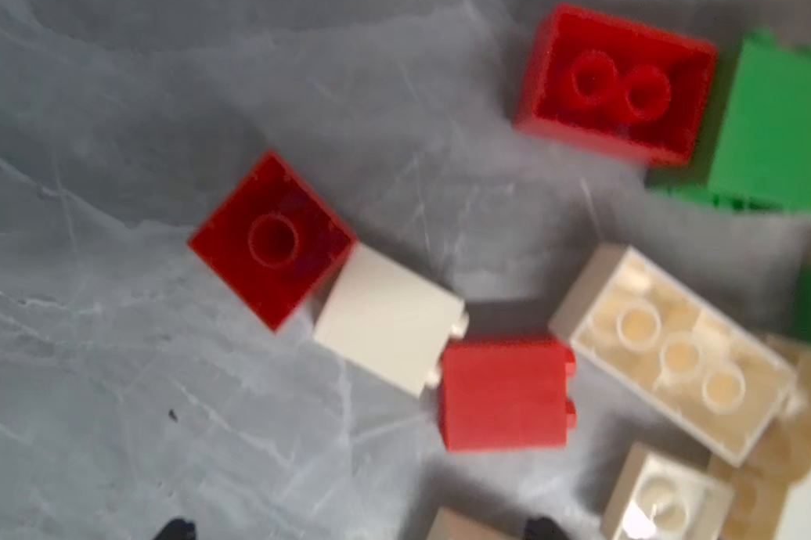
Sliding the glossy red plastic brick located at (271, 240) straight sideways in the image until it meets the cream oblong brick located at (636, 322), which direction would it travel: right or left?
[A] right
[B] left
Answer: [A]
Which horizontal direction in the camera image points from the glossy red plastic brick located at (271, 240) toward the cream oblong brick located at (636, 322): left or right?
[A] left
[B] right
Answer: [B]
